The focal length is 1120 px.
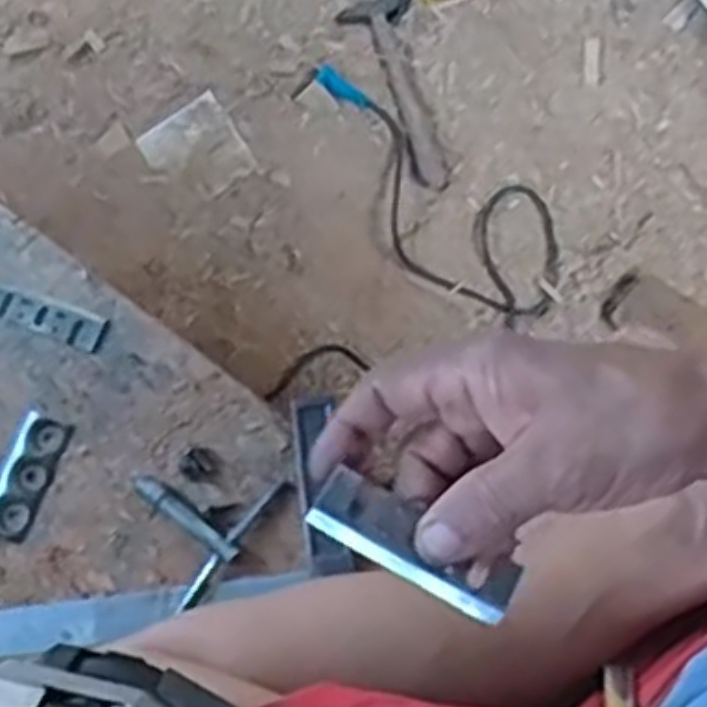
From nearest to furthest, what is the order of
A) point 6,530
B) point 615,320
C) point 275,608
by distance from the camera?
point 275,608, point 6,530, point 615,320

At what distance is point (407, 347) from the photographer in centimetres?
137.0

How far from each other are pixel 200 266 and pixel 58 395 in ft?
2.451

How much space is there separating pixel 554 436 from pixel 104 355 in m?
0.382

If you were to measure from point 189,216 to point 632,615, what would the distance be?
3.229 ft

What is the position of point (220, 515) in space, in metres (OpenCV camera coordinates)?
(-0.079, 0.097, 0.665)

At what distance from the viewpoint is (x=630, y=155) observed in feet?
4.643

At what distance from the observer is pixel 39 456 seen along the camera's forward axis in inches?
26.91

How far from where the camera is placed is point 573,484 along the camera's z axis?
403 millimetres

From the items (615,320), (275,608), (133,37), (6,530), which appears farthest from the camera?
(133,37)

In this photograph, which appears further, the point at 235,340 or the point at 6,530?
the point at 235,340

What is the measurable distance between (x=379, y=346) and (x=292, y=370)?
0.110 metres

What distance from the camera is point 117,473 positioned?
67.9 cm

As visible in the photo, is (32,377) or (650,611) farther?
(32,377)

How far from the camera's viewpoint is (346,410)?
448 millimetres

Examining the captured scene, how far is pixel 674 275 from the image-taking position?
1.350 metres

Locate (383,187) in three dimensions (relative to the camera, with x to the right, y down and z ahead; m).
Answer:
(0.036, -0.208, 1.421)

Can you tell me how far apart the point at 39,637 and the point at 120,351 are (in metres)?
0.182

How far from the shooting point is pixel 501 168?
141.8 cm

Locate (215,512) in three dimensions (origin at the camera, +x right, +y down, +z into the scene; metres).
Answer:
(-0.083, 0.095, 0.666)

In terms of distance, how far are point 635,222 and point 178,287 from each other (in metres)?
0.572

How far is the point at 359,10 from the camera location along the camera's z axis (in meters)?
1.489
